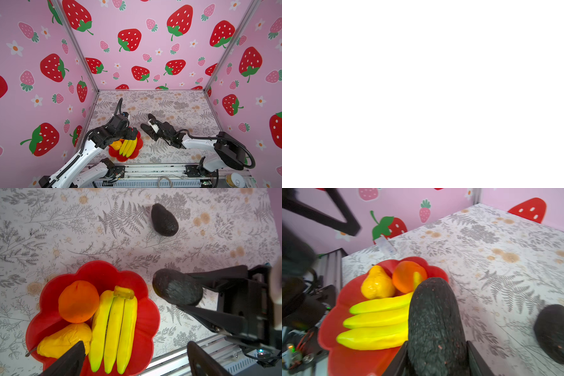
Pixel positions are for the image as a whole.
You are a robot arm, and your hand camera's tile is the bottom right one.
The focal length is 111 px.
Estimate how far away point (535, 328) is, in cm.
19.1
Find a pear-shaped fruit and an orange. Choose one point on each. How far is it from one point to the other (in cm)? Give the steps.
Pear-shaped fruit: at (376, 286), depth ≈ 23.7 cm
Orange: at (405, 279), depth ≈ 23.9 cm
Gap across the image ≈ 6.3 cm
Depth gap = 23.9 − 23.7 = 0.2 cm
Straight-line distance = √(gap across the image² + depth gap²) = √(6.3² + 0.2²) = 6.3 cm
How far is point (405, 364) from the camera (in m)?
0.068
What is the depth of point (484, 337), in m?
0.210
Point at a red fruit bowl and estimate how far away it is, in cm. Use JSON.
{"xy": [350, 359], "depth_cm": 18.0}
